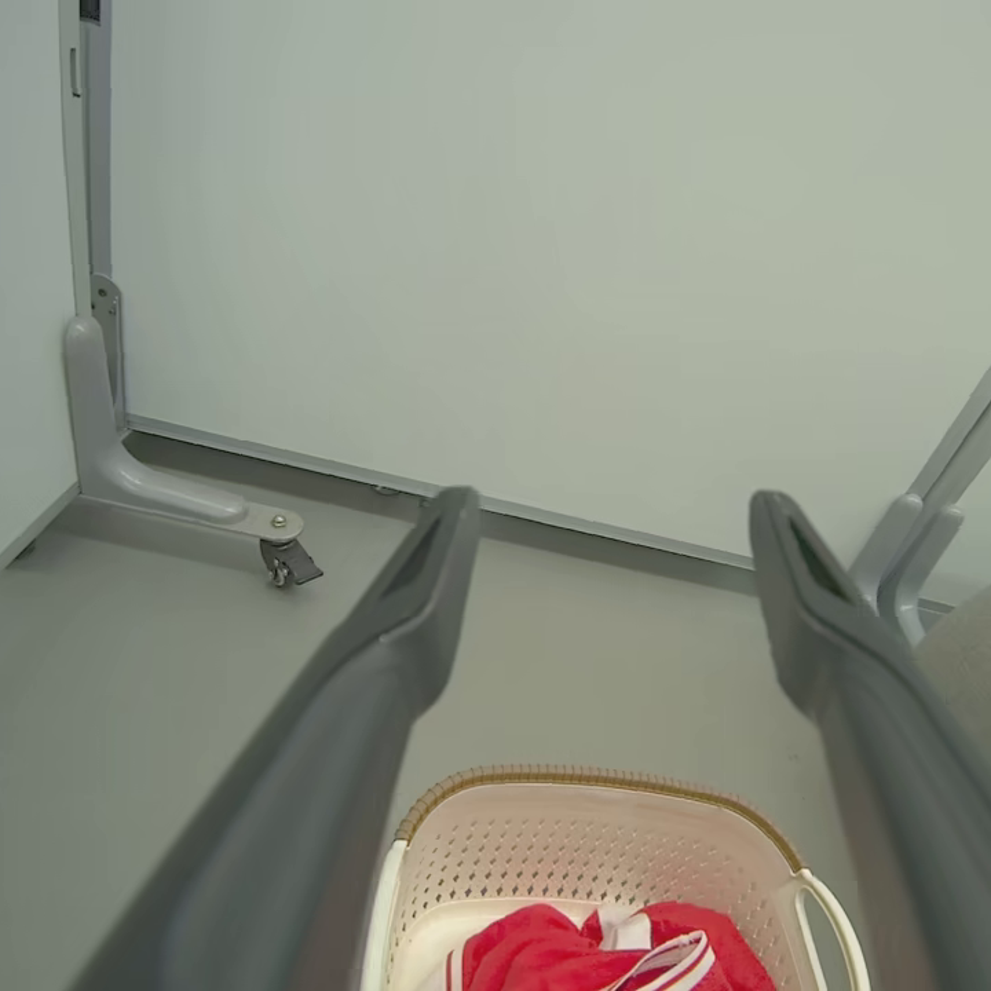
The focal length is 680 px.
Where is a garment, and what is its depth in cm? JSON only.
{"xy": [669, 947], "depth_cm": 43.4}
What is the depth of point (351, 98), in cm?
59.9
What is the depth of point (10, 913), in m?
0.436
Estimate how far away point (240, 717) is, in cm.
60.1
